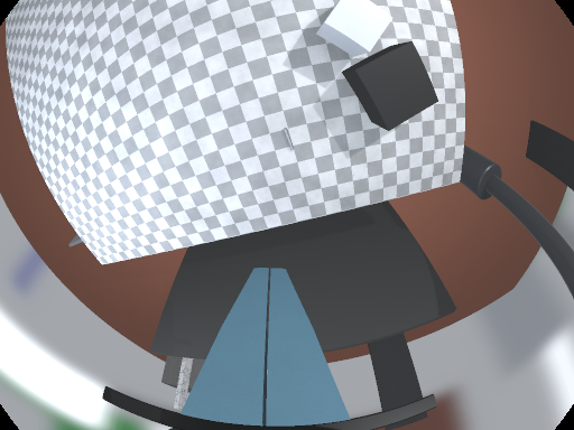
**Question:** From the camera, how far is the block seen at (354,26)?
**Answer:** Looks like 15.6 centimetres.

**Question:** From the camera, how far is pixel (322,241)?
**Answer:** Looks like 76.1 centimetres.

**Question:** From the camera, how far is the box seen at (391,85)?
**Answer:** Looks like 19.4 centimetres.

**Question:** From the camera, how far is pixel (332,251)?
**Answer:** Looks like 70.8 centimetres.

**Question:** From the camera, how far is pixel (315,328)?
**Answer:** Looks like 50.1 centimetres.

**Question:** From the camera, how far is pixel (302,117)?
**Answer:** Looks like 27.2 centimetres.

